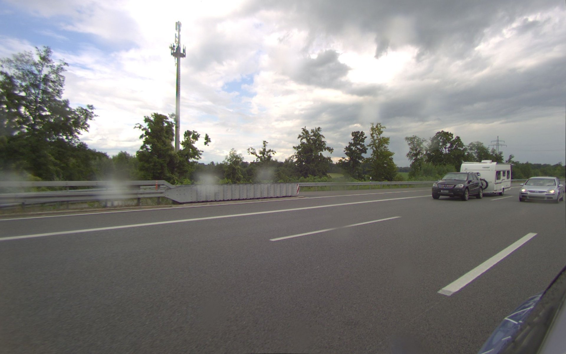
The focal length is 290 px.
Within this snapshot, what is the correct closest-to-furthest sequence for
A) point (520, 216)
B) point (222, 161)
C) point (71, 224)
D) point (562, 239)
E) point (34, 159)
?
point (562, 239) → point (71, 224) → point (520, 216) → point (34, 159) → point (222, 161)

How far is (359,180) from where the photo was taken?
1514 inches

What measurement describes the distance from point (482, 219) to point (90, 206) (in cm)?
1577

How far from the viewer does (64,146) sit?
2696 cm

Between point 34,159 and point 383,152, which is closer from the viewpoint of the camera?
point 34,159

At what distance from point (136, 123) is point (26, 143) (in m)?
8.23

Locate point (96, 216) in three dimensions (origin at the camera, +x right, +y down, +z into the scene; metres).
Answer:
(-6.28, 1.43, 10.08)

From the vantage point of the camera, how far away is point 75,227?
8012 mm

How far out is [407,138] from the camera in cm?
6839

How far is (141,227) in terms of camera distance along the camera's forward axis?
26.8 ft

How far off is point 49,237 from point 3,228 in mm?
2216

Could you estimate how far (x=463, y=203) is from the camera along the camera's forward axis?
1537 cm

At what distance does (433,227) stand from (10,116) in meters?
28.7

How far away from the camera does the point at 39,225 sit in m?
8.24

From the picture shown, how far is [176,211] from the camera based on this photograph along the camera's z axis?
454 inches

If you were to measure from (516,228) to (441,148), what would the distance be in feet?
235

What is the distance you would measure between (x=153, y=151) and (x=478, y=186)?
87.4 ft

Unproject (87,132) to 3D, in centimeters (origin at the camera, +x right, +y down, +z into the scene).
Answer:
(-1900, -391, 2902)

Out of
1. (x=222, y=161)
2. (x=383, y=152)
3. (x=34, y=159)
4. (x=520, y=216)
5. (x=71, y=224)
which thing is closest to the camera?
(x=71, y=224)

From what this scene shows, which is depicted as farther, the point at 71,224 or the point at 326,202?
the point at 326,202

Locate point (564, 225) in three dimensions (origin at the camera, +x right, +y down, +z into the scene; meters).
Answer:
(8.39, 1.46, 8.61)

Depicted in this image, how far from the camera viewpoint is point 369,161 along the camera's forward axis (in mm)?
48296
